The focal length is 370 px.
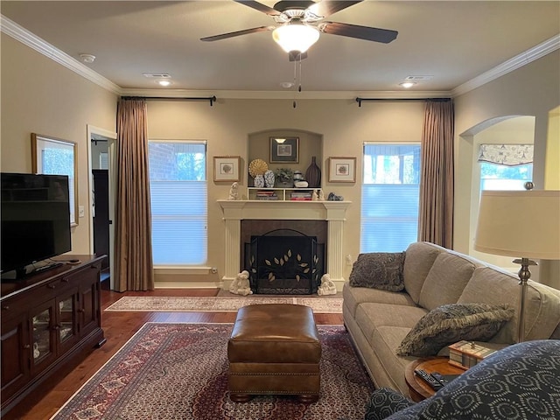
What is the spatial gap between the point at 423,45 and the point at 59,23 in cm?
308

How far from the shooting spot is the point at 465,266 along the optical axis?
263 cm

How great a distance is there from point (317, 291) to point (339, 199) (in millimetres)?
1305

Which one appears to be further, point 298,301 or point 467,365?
point 298,301

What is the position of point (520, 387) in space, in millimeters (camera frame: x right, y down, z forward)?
(518, 382, 794)

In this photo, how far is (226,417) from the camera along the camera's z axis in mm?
2299

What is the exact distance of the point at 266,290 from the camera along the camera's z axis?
5.10 m

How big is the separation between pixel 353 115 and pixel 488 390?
185 inches

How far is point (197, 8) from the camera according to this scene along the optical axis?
2660 millimetres

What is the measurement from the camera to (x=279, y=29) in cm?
222

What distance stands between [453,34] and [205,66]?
2.43m

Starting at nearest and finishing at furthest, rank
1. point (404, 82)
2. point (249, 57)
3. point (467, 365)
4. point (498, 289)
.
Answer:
1. point (467, 365)
2. point (498, 289)
3. point (249, 57)
4. point (404, 82)

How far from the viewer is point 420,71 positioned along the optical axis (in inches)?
163

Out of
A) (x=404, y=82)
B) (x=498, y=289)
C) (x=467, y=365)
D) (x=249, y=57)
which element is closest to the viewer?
(x=467, y=365)

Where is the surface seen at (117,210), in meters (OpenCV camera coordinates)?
(-2.20, 0.01, 4.98)

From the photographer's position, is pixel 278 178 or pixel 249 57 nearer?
pixel 249 57

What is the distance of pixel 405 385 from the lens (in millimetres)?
1861

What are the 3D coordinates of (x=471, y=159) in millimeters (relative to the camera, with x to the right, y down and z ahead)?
(2533, -667, 4883)

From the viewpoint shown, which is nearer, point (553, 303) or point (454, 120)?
point (553, 303)

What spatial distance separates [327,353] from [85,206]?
9.99 feet

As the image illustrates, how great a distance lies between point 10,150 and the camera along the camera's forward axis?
295 cm

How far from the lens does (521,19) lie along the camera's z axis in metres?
2.79

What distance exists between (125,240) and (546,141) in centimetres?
489
